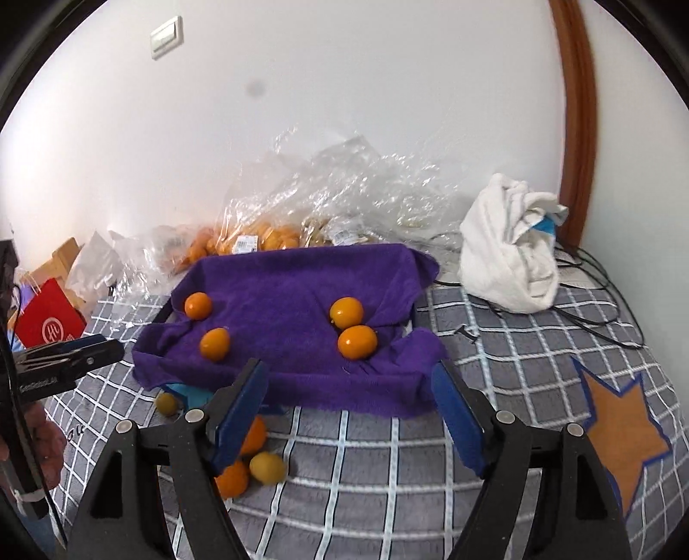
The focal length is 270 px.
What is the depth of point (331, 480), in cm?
16.4
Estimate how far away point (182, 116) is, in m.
0.37
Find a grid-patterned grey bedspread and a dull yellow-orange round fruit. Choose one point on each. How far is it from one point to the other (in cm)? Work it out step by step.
Grid-patterned grey bedspread: at (371, 486), depth: about 15.6 cm
Dull yellow-orange round fruit: at (357, 343), depth: about 23.8 cm
Difference in the image plane: about 9.7 cm
Depth difference = 23.8 - 15.6 = 8.2 cm
Distance = sqrt(difference in the image plane^2 + depth difference^2) = sqrt(9.7^2 + 8.2^2) = 12.7 cm
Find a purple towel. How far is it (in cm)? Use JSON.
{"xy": [274, 300], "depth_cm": 33.6}
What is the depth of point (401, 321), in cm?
26.7
